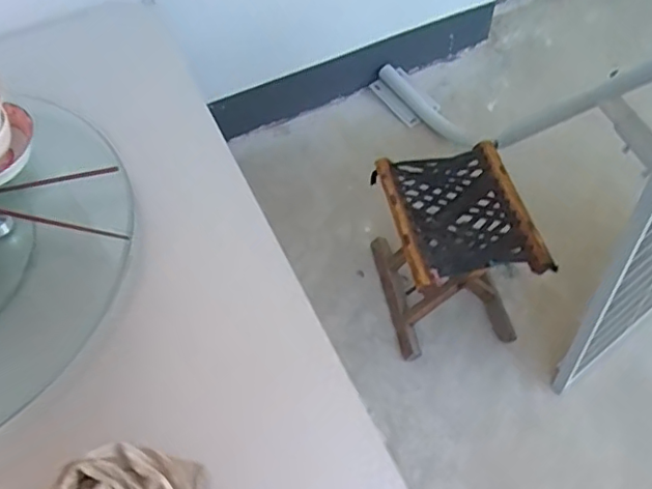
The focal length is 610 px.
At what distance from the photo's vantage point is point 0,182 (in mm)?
906

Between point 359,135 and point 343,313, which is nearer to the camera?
point 343,313

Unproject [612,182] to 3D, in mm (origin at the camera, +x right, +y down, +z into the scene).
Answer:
(690, -149, 1480)

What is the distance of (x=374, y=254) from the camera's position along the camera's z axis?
1445 mm

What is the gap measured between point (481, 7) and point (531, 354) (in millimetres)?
1038

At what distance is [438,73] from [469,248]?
855mm

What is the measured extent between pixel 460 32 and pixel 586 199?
2.116 feet

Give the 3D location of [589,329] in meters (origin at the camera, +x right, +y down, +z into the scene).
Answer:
(0.459, 0.149, 1.068)

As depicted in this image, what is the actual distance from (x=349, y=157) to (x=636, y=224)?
88.4cm

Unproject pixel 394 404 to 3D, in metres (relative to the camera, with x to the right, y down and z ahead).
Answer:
(0.143, 0.335, 1.278)

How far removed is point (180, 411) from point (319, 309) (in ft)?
2.013

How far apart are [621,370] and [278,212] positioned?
0.869m

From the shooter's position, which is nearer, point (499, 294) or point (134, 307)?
point (134, 307)

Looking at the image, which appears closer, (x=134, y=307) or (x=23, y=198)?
(x=134, y=307)

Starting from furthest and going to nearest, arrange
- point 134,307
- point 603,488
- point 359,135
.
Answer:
point 359,135, point 603,488, point 134,307

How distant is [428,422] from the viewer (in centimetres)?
125.7

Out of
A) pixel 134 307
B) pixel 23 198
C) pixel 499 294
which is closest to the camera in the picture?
pixel 134 307

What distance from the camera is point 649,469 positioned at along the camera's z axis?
1.158 m

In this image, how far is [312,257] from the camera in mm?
1510

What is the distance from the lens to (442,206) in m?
1.197

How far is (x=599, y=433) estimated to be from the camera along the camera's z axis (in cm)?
120.2

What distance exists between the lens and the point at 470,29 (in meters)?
1.816

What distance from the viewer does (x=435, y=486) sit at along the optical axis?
3.829ft
